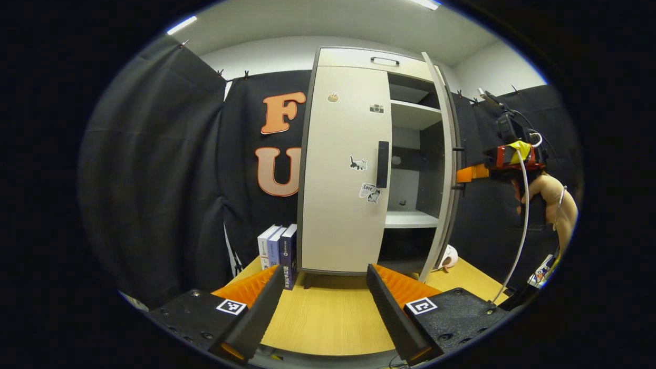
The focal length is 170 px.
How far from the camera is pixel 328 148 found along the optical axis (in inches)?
18.61

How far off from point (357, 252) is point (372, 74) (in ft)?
2.249

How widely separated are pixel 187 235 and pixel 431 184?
4.112 feet

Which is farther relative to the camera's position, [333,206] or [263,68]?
[263,68]

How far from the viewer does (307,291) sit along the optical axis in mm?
527

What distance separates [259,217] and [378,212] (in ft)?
2.537

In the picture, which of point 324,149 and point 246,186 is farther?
point 246,186

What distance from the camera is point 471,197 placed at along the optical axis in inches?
35.83

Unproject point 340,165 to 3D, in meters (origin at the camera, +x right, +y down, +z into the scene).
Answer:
(0.035, -0.062, 0.476)

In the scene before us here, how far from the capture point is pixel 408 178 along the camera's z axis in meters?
0.747

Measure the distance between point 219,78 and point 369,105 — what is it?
1.061 metres

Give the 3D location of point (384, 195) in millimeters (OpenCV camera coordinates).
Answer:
(166, 38, 479)

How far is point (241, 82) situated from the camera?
863mm

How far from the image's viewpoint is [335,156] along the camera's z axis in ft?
1.556

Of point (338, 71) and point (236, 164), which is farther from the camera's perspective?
point (236, 164)

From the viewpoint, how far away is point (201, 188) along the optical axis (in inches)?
30.28

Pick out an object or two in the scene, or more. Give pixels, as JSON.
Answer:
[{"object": "table", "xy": [328, 319]}]

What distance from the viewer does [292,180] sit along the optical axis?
93.1cm
